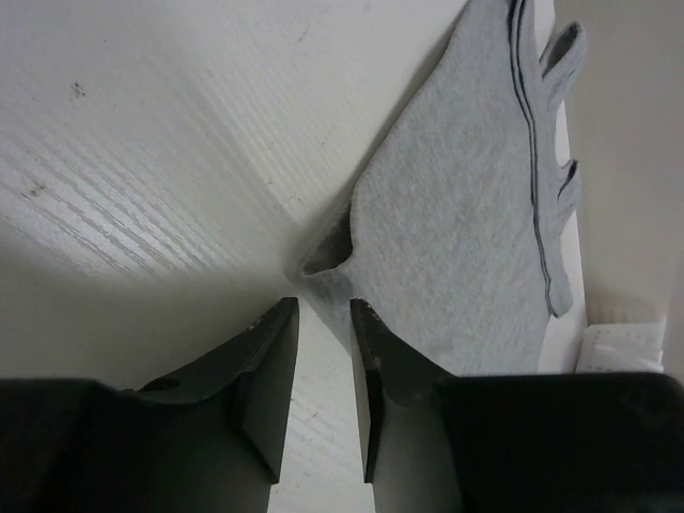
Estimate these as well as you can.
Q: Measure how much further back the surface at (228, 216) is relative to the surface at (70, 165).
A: 35 millimetres
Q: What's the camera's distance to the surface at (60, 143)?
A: 91 millimetres
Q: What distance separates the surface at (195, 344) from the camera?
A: 125 millimetres
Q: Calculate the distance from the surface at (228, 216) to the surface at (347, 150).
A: 62 millimetres
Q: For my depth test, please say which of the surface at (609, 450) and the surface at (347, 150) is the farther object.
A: the surface at (347, 150)
